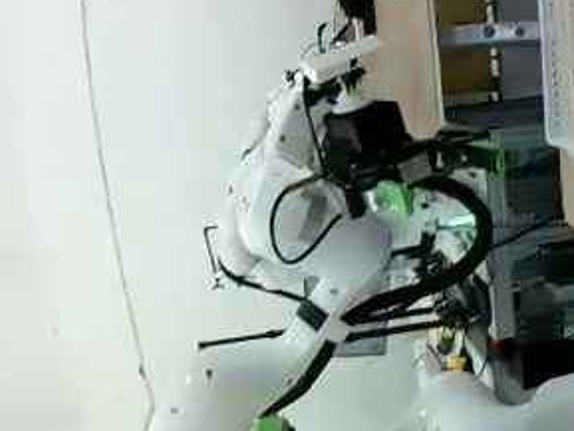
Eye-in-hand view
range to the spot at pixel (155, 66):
4.58 metres.
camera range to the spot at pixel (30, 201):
4.61 metres.
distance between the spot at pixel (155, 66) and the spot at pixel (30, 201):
1.21 metres.
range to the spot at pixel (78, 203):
4.65 metres.
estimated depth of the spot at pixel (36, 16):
4.45 metres.
